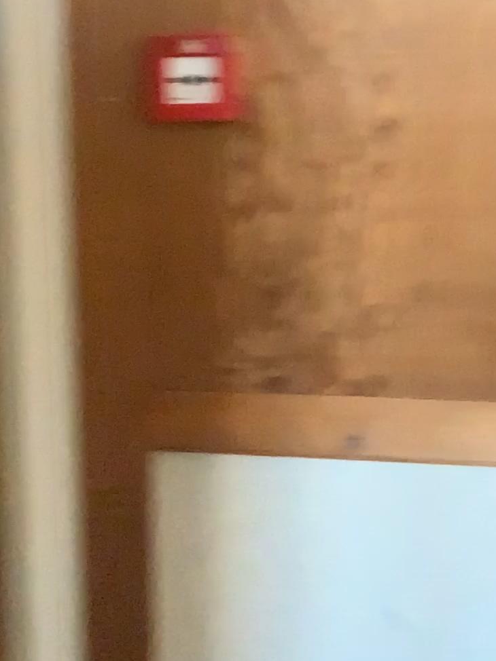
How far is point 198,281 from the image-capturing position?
1737 millimetres

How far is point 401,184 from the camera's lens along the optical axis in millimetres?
1675

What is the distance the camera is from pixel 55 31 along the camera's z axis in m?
1.54

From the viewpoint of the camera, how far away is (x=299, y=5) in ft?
5.28

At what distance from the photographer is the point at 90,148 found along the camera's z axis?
1689 millimetres

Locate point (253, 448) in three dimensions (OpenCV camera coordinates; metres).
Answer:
(0.01, 0.19, 1.82)

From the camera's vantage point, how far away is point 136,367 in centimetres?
178

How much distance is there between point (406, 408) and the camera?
1774 millimetres

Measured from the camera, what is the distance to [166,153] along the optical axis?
169 cm

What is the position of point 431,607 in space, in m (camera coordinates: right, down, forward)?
(0.30, 0.46, 1.89)

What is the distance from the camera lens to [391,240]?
170 cm

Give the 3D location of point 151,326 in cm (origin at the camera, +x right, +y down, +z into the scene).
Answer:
(-16, -1, 176)
